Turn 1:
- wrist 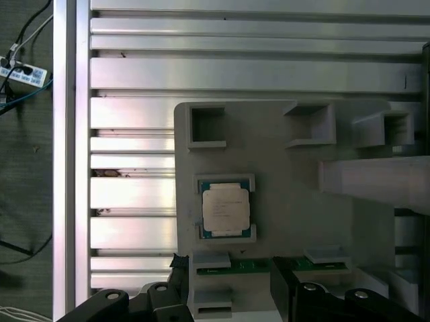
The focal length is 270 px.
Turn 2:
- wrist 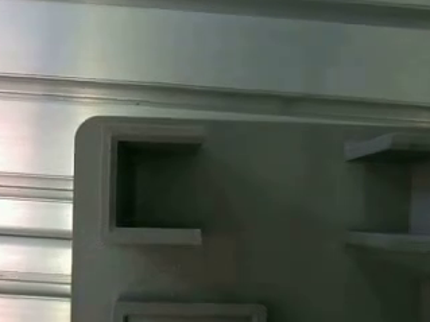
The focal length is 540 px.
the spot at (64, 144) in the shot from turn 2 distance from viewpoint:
21 centimetres
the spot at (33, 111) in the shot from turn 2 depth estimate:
21 centimetres
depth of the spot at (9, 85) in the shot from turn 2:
21 centimetres
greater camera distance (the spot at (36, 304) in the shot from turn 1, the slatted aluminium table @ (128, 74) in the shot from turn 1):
the spot at (36, 304) in the shot from turn 1
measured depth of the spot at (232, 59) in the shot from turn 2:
22 centimetres
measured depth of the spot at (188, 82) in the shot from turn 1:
27 centimetres
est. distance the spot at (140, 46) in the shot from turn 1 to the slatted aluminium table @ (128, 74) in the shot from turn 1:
3 centimetres
